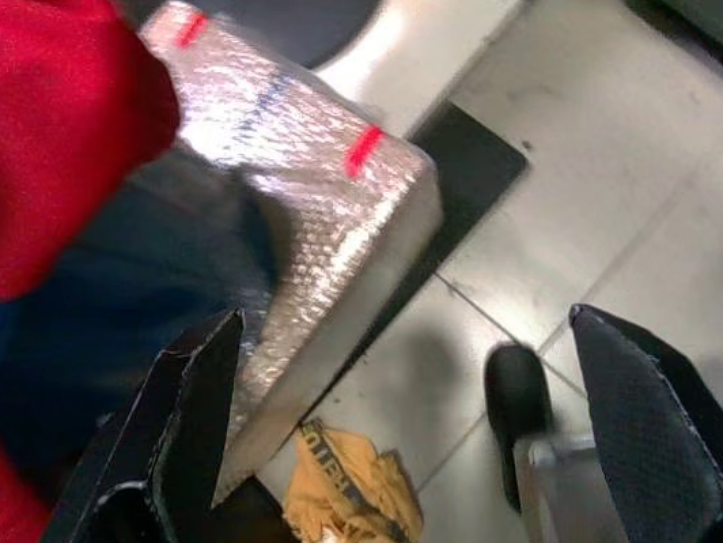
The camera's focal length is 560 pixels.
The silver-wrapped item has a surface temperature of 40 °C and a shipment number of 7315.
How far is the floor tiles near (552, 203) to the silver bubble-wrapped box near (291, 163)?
Approx. 351 mm
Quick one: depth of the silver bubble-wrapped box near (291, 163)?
Approx. 477 mm
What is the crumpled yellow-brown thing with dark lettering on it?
It looks like a piece of cloth or a small garment.
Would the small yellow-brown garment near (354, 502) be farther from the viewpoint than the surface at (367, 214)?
Yes
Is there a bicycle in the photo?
No, there is no bicycle in the photo.
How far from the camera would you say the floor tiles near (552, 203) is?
Approx. 674 mm
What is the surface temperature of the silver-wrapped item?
40 °C
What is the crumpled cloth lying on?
It is lying on the pale tiled floor.
